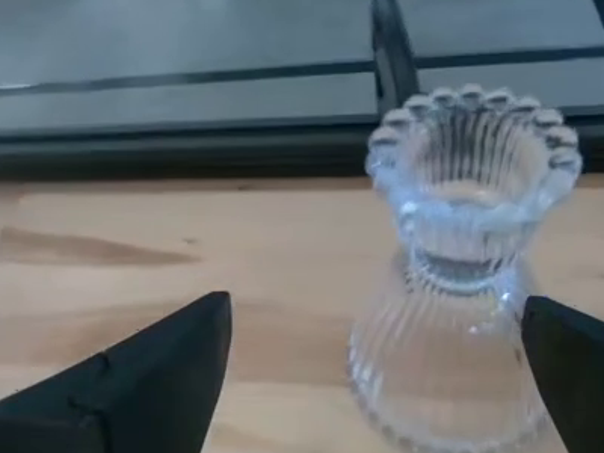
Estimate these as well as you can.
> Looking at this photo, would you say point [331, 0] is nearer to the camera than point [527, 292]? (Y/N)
N
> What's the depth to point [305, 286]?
Roughly 7.3 inches.
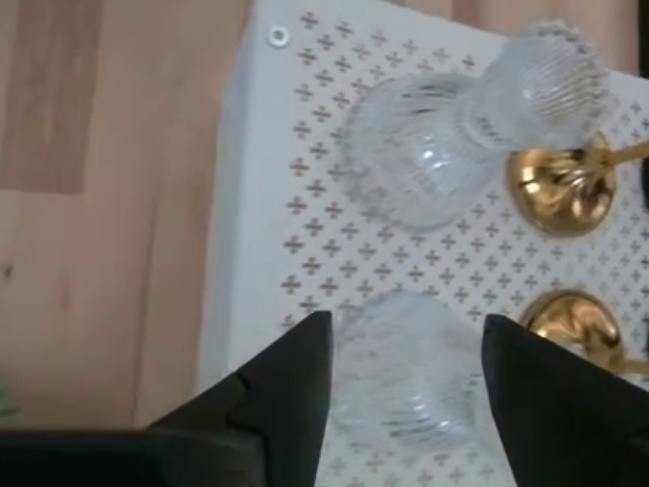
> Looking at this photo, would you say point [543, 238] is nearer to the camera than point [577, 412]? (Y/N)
N
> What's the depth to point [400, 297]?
Roughly 8.1 inches.
